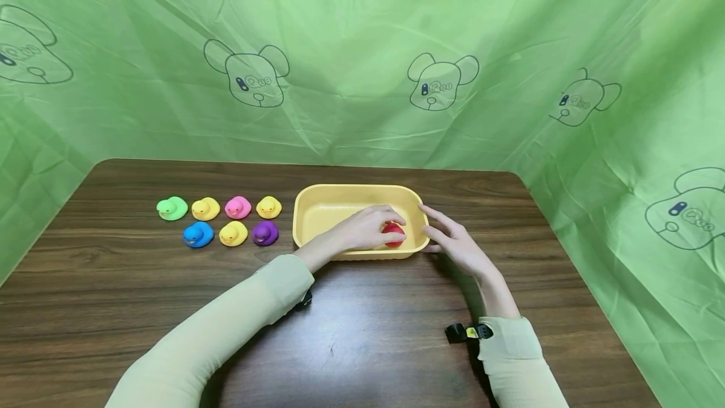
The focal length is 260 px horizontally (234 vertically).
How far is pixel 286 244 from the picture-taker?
50.1 centimetres

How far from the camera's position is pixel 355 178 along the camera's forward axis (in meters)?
0.619

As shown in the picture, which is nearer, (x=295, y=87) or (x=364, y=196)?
(x=295, y=87)

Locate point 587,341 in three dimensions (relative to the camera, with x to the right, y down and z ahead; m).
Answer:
(0.381, 0.263, 0.450)

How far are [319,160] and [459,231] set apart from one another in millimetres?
352

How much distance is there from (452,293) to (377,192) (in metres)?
0.257

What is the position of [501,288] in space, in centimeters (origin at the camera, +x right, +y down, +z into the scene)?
(20.7, 14.3, 39.8)

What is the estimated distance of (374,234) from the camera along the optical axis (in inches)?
17.21

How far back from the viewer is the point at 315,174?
24.51 inches

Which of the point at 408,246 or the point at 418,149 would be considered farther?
the point at 418,149

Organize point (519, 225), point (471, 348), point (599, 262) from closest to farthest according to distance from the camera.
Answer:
point (471, 348)
point (599, 262)
point (519, 225)

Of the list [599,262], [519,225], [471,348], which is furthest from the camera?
[519,225]

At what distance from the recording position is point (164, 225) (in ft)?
1.605

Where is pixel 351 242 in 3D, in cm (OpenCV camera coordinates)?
(-2.1, 6.8, 41.0)

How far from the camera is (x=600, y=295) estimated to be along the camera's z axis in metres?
0.509

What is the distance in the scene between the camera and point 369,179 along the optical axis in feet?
2.064

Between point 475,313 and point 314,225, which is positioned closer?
point 475,313

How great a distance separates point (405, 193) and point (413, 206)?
0.034 m

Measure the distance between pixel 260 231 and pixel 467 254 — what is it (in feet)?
1.160

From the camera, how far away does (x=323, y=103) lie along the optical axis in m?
0.473

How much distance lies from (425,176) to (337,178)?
8.77 inches

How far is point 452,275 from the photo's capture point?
50.1cm

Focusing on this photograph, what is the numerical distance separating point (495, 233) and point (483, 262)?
179 millimetres
